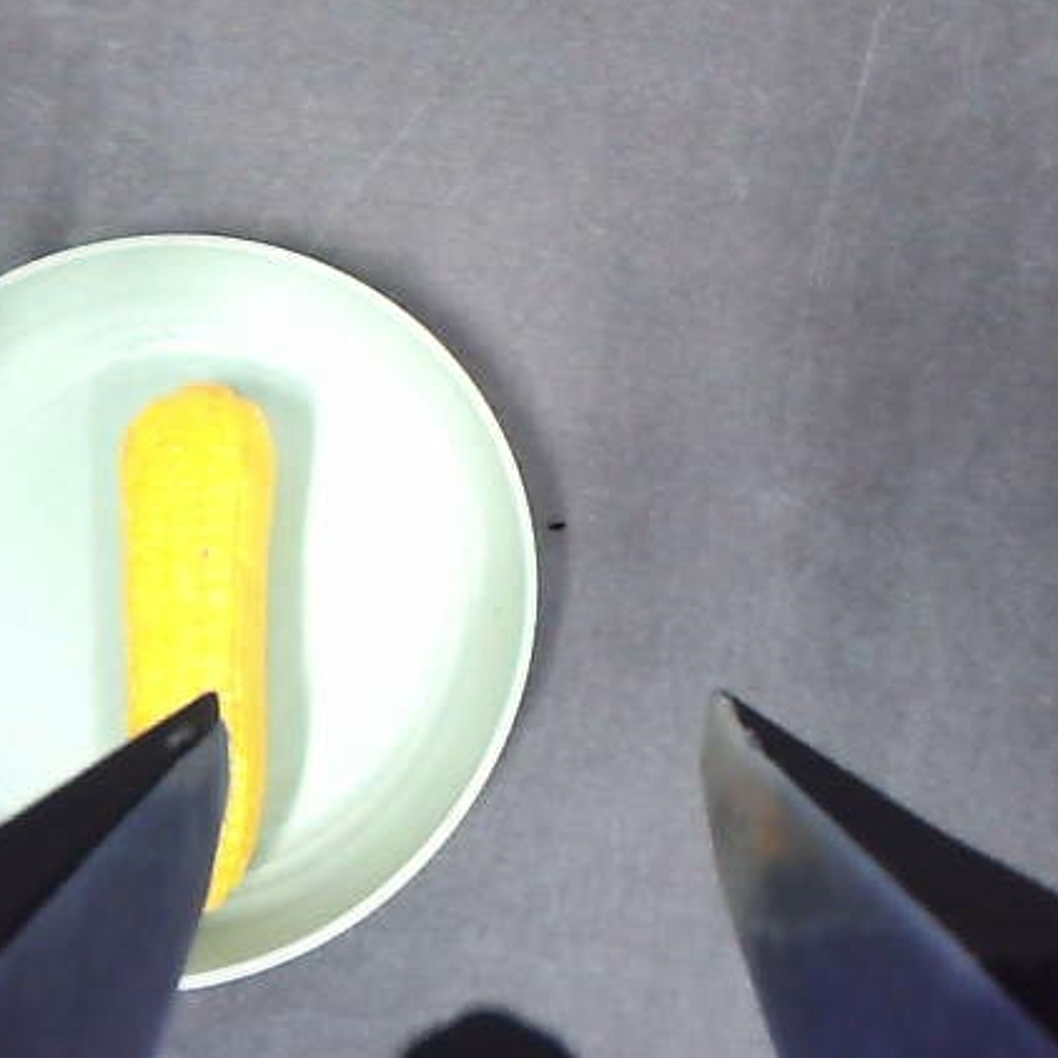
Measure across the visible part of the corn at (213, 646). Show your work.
Actual span ≈ 3.5 cm
Endpoints: (129, 646), (264, 646)
Span in pixels = 264 - 129 = 135 px
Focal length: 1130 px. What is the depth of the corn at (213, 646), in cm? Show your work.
Distance from the camera = focal length * actual span / span in pixels = 1130 * 3.5 / 135 = 29.3 cm
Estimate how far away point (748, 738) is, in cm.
11.0
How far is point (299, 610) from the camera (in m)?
0.325
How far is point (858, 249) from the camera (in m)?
0.354
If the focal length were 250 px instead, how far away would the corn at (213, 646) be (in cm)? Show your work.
Distance from the camera = focal length * actual span / span in pixels = 250 * 3.5 / 135 = 6.5 cm
